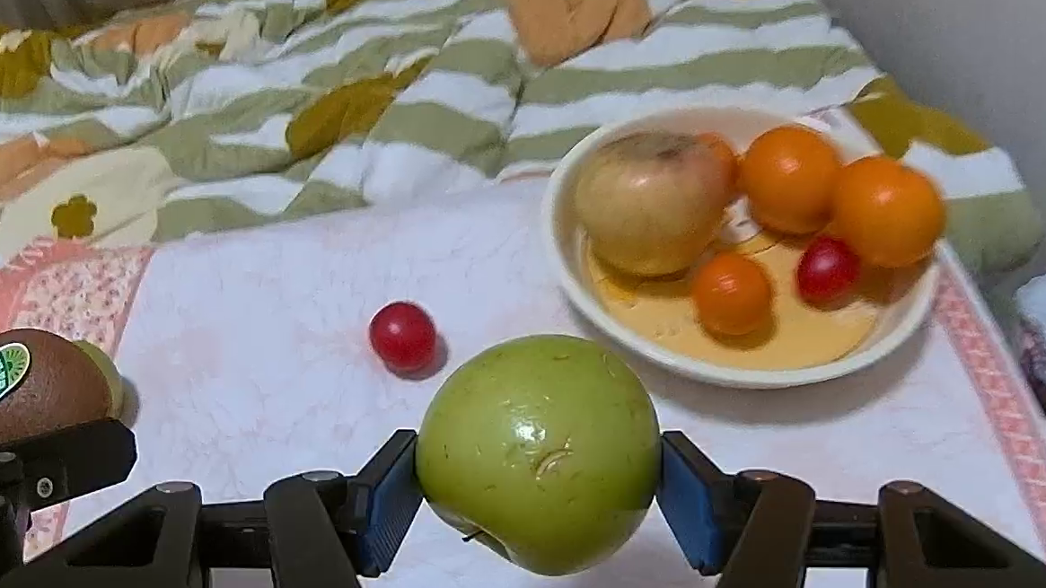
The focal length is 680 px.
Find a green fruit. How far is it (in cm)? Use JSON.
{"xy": [537, 452], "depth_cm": 11.5}
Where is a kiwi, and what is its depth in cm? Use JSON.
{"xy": [29, 383], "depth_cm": 14.3}
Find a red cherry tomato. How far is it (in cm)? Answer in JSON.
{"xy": [827, 270], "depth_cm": 29.5}
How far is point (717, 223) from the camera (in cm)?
29.8
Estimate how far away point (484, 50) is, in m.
0.79
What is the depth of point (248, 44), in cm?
96.7
